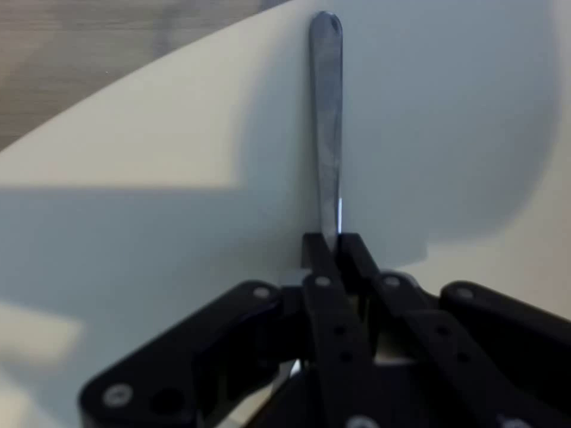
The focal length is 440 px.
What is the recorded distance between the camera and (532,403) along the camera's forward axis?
3.03 inches

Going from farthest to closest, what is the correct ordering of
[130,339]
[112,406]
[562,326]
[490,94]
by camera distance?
1. [490,94]
2. [130,339]
3. [562,326]
4. [112,406]

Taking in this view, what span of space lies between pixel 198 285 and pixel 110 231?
42 mm

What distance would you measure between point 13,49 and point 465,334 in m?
1.042

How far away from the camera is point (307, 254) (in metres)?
0.153

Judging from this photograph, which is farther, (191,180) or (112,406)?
(191,180)

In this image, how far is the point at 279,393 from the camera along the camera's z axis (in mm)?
88

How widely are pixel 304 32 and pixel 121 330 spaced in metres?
0.143

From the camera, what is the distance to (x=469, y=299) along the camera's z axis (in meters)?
0.120

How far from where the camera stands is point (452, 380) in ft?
0.273

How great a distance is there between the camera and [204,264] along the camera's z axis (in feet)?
0.569

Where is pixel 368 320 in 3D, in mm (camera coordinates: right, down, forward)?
(25, 32, 133)

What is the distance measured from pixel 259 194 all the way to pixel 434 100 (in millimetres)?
83

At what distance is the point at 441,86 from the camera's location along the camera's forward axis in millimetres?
188

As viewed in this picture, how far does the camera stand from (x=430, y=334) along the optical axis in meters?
0.098

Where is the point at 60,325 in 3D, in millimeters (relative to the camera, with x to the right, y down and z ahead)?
(-88, 44, 165)

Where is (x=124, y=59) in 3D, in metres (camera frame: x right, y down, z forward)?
(-0.338, -0.326, 0.894)

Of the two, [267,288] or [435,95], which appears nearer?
[267,288]

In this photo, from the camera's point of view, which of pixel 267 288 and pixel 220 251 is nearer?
pixel 267 288

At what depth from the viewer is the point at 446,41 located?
190mm

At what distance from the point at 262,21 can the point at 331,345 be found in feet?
0.464

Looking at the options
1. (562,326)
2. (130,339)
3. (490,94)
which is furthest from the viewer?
(490,94)

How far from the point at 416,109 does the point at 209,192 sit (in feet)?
0.303
